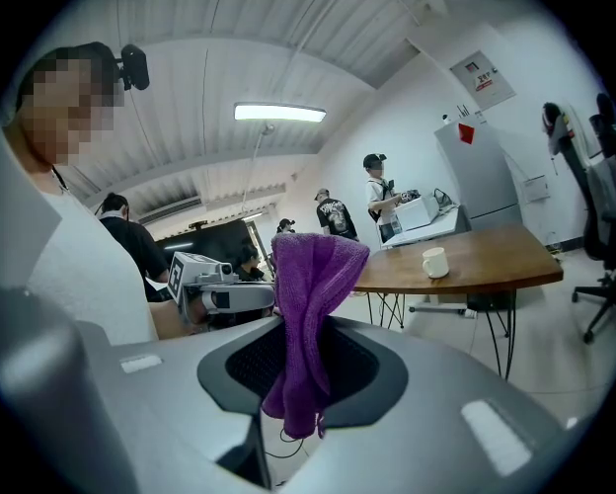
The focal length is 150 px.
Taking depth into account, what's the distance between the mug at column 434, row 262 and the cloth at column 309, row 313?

0.61 metres

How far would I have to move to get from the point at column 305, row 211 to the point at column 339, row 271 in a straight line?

4.35 metres

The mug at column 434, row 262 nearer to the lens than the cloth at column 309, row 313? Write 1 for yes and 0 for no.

0

